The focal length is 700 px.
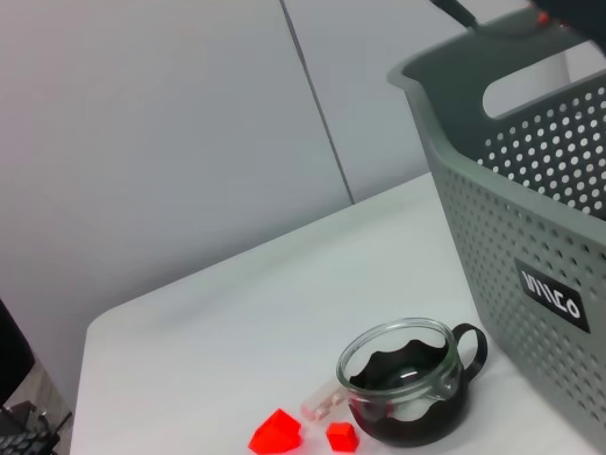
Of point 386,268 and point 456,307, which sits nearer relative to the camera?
point 456,307

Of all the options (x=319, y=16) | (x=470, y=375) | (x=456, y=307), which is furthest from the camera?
(x=319, y=16)

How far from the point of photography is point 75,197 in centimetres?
74.7

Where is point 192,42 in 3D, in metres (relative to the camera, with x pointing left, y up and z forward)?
(0.109, 0.183, 0.708)

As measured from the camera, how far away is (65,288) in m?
0.782

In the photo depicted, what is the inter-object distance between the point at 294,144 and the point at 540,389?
42.6cm

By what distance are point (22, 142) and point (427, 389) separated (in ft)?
1.659

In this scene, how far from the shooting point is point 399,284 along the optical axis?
1.947 feet

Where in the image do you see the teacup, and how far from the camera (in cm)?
[406, 386], 39.6 cm

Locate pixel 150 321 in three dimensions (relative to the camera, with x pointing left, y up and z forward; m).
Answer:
(0.151, -0.094, 0.708)

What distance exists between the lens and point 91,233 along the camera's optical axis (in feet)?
2.509

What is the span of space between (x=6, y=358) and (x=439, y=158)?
2.434 ft

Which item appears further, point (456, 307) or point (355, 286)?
point (355, 286)

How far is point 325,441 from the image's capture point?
455mm

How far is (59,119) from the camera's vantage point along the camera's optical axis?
0.715m

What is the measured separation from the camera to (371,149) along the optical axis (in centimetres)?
78.5

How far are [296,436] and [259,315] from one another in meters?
0.192

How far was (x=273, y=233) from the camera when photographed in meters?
0.801
